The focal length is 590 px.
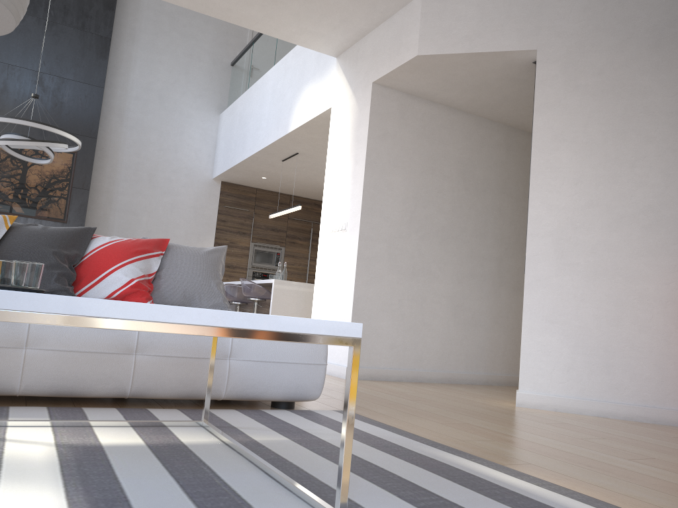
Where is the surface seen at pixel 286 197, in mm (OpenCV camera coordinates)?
(-880, -946, 9813)

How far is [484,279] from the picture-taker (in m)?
5.47

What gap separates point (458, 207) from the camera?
17.6ft

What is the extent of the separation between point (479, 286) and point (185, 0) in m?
3.58

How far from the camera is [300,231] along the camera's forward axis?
9.90 m

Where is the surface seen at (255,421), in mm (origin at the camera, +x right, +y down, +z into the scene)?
(-342, 685, 2395)

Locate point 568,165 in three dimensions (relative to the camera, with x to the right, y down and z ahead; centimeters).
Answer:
(157, -60, 401)

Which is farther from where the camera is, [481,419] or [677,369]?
[677,369]

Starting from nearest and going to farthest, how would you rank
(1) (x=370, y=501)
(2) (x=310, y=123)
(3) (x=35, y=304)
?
(3) (x=35, y=304)
(1) (x=370, y=501)
(2) (x=310, y=123)

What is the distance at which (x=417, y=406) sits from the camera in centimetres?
343

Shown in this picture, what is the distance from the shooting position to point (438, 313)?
17.0 ft

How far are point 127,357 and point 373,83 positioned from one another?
3394 mm

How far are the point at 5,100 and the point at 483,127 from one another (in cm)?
613

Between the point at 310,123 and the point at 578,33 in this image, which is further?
the point at 310,123

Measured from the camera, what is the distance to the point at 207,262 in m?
3.39

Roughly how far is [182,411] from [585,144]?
10.3 ft

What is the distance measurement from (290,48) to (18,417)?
6.03 metres

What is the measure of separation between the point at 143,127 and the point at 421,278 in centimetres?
557

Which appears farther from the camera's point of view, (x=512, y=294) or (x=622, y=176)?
(x=512, y=294)

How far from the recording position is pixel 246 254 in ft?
30.9

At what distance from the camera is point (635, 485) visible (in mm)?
1930

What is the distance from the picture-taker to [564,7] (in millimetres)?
4169

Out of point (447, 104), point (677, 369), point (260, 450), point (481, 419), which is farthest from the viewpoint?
point (447, 104)
